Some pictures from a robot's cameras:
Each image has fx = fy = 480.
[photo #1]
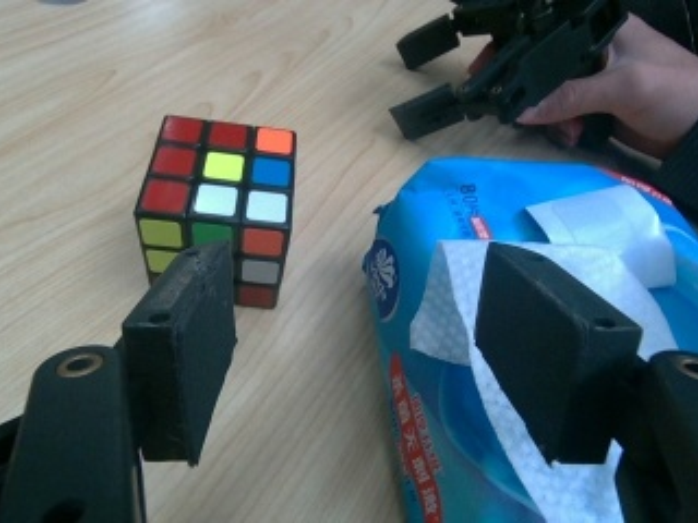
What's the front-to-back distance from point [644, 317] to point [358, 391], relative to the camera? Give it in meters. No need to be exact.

0.05 m

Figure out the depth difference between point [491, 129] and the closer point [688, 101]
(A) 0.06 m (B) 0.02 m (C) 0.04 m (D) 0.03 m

A

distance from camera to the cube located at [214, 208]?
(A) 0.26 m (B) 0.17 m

B

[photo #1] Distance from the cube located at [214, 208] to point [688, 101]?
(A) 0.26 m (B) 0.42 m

A

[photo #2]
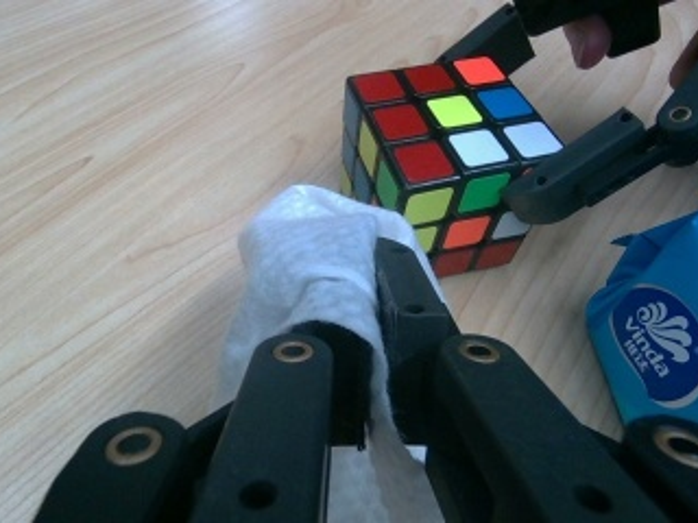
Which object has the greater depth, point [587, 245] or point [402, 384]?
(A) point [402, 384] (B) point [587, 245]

B

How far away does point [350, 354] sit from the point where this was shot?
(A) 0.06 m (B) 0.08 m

B

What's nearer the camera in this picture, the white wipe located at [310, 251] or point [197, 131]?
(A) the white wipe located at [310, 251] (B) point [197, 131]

A

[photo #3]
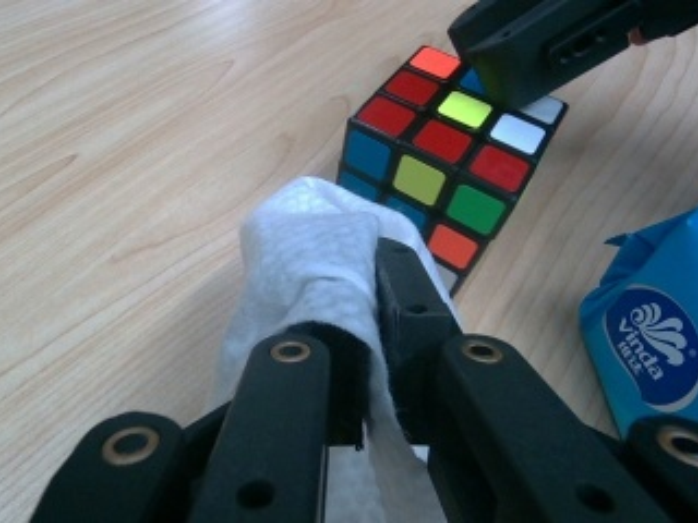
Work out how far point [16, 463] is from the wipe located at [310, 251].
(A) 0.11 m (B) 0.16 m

A

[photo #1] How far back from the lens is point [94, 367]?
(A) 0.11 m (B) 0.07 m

B

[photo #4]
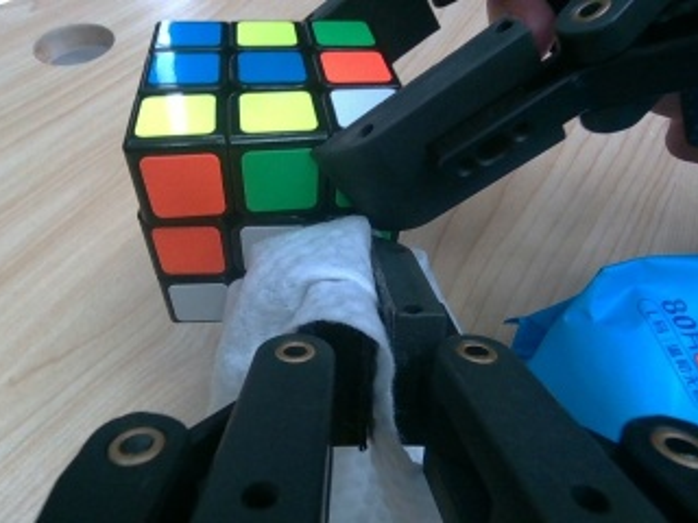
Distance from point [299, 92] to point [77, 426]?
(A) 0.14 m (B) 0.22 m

A

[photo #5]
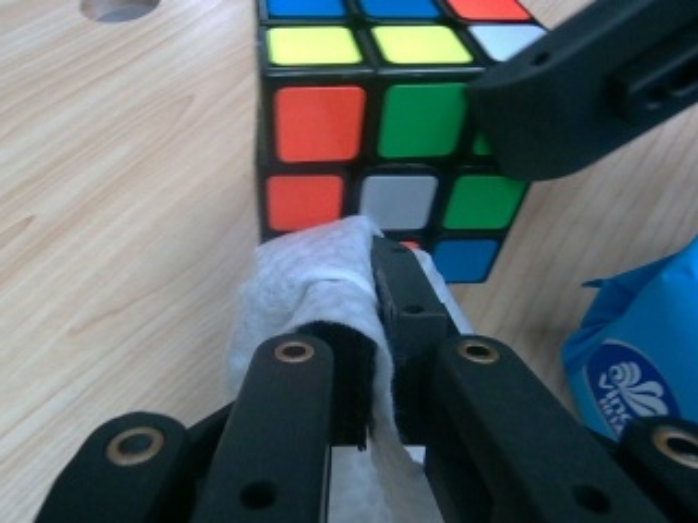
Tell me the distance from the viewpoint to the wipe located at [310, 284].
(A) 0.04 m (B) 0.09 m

B

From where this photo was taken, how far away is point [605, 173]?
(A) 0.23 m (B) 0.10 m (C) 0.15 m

A

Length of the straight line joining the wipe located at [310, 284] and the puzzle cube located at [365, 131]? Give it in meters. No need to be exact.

0.03 m

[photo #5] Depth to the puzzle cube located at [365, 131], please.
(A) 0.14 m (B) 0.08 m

B

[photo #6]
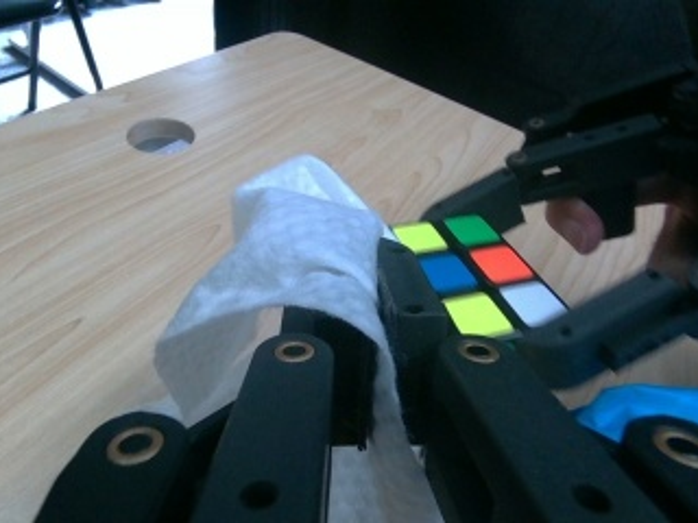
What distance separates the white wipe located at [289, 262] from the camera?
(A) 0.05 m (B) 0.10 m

B

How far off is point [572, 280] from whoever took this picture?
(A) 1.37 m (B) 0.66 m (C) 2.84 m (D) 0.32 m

D

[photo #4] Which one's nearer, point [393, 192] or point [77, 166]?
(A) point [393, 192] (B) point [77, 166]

A

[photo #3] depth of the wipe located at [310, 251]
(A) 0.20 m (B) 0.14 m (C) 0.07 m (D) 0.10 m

D

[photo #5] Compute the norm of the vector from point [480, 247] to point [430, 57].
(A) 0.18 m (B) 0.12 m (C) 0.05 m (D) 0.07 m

C

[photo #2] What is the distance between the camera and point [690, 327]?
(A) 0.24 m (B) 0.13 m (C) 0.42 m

B

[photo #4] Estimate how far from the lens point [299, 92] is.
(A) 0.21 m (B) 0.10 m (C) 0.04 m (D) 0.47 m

B

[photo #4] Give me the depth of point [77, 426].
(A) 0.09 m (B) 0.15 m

B

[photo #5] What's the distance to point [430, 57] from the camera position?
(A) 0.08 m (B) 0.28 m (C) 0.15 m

A

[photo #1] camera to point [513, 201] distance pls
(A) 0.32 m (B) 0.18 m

B

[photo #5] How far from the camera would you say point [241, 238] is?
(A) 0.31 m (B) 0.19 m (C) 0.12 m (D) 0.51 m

B

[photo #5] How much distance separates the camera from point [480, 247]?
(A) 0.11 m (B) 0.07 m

A

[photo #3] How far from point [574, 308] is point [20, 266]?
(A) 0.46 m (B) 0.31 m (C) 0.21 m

C

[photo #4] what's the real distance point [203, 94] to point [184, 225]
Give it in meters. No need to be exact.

0.03 m

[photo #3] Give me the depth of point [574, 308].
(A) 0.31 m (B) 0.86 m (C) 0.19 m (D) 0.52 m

C

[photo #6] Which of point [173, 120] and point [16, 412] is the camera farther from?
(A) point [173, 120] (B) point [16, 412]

A

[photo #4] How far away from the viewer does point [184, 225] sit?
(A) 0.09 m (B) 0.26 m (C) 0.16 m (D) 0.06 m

A

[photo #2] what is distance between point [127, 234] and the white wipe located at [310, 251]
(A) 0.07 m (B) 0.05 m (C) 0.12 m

C

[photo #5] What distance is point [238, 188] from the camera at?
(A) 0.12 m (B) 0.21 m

B

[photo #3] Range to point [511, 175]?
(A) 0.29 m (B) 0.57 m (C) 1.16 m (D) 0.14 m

D

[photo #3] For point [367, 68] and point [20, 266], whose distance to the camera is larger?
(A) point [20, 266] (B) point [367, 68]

B

